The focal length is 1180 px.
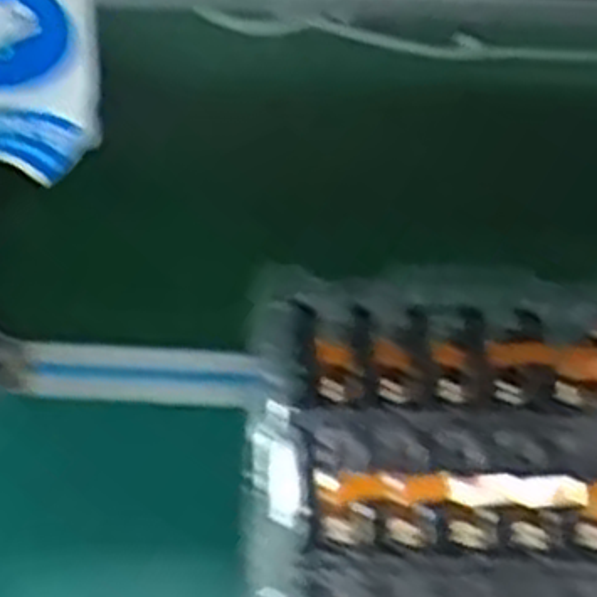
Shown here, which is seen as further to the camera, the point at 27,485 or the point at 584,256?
the point at 584,256

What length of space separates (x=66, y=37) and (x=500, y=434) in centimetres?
33.3

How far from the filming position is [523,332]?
75.7 centimetres

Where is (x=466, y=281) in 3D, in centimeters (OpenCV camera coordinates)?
(10.3, -1.1, 75.0)

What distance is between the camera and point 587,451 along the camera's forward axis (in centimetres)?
70.4

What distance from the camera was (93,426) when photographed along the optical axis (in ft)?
2.62

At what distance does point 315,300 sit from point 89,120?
0.649 ft

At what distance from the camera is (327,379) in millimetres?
706

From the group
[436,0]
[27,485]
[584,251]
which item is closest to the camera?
[436,0]

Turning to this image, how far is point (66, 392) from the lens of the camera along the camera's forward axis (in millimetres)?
876

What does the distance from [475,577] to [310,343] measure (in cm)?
16.0

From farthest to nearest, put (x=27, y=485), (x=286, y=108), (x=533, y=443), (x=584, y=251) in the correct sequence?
(x=584, y=251) → (x=286, y=108) → (x=27, y=485) → (x=533, y=443)

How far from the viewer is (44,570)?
76.4 cm

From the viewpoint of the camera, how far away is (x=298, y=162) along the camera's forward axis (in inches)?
35.36

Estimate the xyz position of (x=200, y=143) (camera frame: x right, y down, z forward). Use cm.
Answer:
(-7.6, -12.0, 91.3)

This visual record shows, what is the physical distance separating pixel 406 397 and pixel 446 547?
0.09 metres

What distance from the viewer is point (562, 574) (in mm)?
662

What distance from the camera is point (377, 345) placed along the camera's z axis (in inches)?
28.34

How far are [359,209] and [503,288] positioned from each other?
206mm

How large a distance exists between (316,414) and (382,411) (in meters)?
0.04

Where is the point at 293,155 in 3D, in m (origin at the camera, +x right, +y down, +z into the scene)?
(-0.004, -0.108, 0.892)

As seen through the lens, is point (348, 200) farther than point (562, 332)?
Yes
